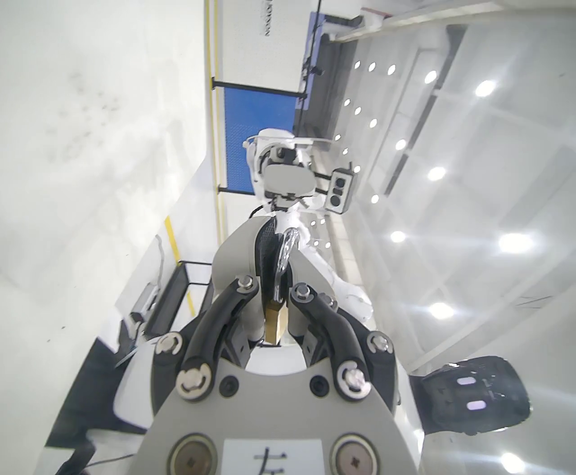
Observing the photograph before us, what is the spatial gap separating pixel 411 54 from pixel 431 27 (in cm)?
93.9

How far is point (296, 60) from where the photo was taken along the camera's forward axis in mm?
2511

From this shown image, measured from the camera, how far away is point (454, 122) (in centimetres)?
595.5

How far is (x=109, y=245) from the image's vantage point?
287 millimetres

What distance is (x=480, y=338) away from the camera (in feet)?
16.557

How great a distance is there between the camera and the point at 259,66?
256.5 centimetres

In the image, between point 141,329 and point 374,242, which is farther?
point 374,242

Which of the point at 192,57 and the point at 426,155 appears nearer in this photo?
the point at 192,57

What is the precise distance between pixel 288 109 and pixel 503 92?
19.813 ft

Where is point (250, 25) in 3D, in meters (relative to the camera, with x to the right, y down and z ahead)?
(-0.331, -2.412, 2.296)

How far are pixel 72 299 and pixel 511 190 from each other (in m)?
7.315

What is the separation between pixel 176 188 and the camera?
19.53 inches

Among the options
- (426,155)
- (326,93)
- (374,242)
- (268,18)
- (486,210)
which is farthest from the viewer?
(326,93)

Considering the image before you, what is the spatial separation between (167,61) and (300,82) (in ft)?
9.679

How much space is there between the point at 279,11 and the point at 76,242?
3.189 m

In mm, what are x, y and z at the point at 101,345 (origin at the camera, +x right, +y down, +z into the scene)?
(-624, 376, 712)

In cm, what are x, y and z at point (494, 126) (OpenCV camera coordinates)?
(542.8, -282.9, 497.1)

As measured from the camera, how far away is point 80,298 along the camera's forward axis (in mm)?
245

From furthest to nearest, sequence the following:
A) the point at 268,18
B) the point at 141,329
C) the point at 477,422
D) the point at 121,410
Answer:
the point at 268,18 > the point at 141,329 > the point at 477,422 > the point at 121,410

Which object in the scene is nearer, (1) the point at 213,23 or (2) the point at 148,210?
(2) the point at 148,210

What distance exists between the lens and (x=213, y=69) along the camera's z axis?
8.637 feet

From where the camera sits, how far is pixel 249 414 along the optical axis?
0.063m

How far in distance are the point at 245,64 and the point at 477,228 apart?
651.9 centimetres
